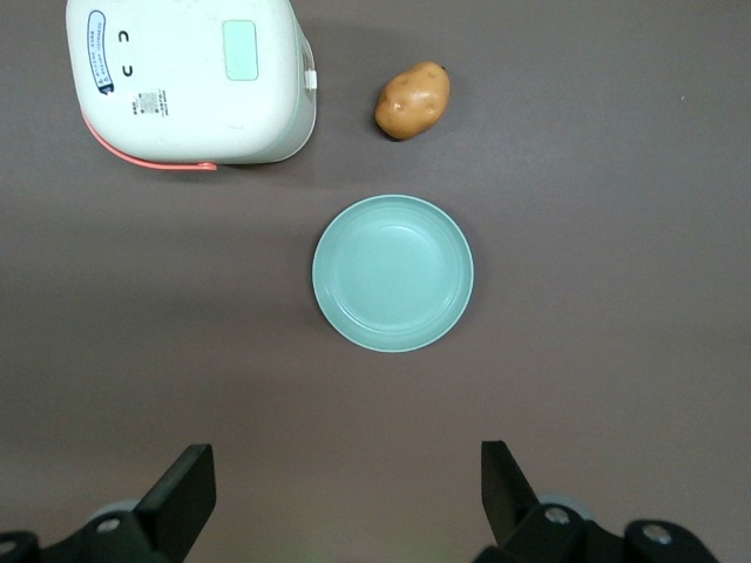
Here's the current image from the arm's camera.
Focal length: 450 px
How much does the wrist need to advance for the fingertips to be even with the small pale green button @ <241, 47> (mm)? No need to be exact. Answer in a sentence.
The forward distance from the fingertips along the gripper's pointing direction to the small pale green button @ <241, 47> is 230 mm.
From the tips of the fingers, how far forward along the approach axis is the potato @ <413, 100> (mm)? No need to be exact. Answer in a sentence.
In the pointing direction, the distance still to close between the jaws and the potato @ <413, 100> is 361 mm.
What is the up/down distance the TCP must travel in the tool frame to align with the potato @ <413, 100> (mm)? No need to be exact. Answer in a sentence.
In the wrist view, the vertical jog that puts the tool tip in line with the potato @ <413, 100> is 206 mm up.
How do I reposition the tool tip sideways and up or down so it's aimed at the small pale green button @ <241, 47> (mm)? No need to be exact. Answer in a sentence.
For a straight-on approach to the small pale green button @ <241, 47>, shift the end effector 103 mm to the left and 212 mm up.
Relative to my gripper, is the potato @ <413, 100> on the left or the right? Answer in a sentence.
From the hand's current position, the potato @ <413, 100> is to the right.
